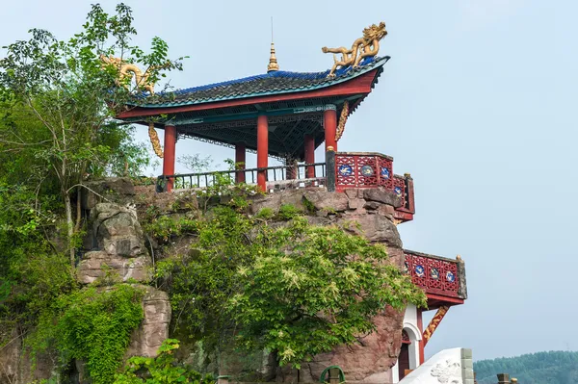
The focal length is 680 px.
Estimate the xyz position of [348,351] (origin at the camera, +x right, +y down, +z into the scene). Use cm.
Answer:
(124, 334, 1418)

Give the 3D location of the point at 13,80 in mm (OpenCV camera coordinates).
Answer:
(-6498, -2640, 16016)

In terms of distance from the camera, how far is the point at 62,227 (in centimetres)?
1576

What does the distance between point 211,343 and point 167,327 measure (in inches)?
40.4

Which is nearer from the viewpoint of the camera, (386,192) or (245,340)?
(245,340)

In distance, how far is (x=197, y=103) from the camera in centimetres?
1844

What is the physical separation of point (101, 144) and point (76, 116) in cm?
91

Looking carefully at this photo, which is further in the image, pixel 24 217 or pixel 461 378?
pixel 24 217

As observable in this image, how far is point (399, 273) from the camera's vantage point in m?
13.2

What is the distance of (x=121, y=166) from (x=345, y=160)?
6403mm

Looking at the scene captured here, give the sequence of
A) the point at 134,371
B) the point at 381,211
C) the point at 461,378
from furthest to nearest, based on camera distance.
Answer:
the point at 381,211 > the point at 134,371 > the point at 461,378

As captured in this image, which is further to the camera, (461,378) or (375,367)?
(375,367)

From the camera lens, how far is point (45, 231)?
15789 millimetres

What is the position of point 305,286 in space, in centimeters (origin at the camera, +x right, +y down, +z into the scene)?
(30, 167, 1199)

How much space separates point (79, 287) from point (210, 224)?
323 centimetres

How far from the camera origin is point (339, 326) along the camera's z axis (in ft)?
40.2

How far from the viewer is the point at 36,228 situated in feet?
51.8

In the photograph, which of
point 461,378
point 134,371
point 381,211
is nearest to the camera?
point 461,378

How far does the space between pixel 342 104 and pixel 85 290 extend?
831 cm

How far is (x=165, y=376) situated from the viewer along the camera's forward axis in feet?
43.1

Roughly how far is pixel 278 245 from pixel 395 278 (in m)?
2.33

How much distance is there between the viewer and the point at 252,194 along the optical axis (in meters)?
16.9

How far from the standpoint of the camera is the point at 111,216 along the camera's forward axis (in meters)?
15.4
